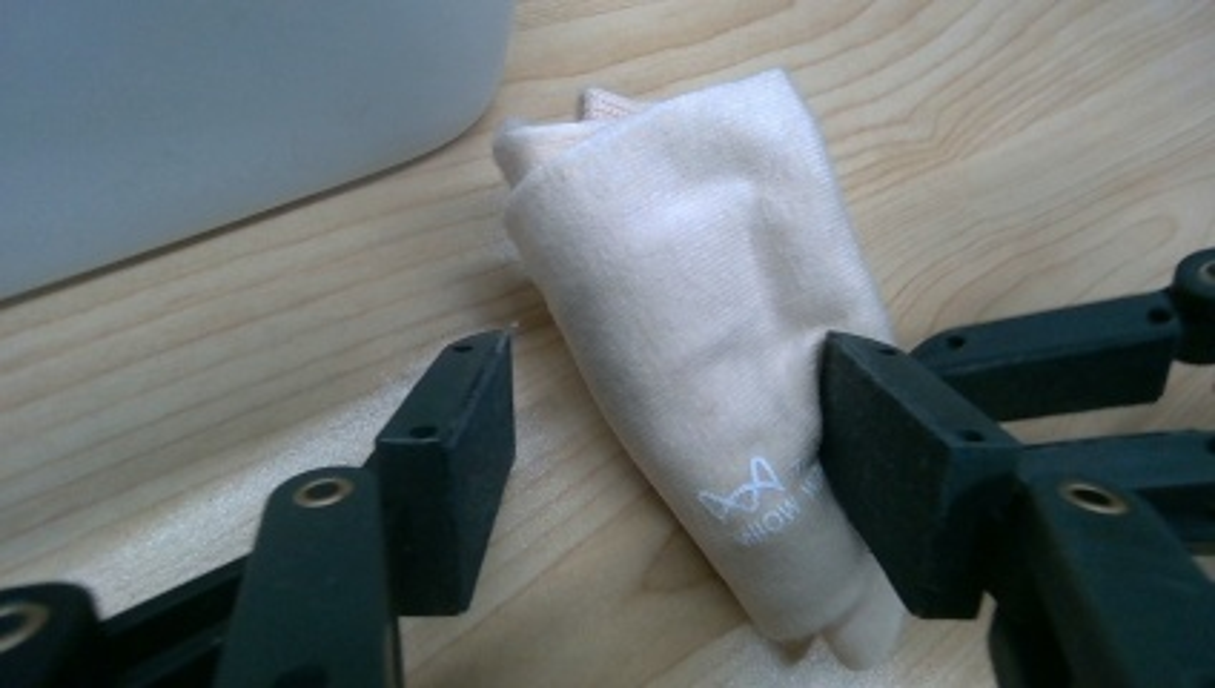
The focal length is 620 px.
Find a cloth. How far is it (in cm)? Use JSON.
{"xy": [689, 259], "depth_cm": 9.6}
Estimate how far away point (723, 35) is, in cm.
18.1
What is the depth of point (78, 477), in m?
0.092
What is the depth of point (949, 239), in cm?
16.1
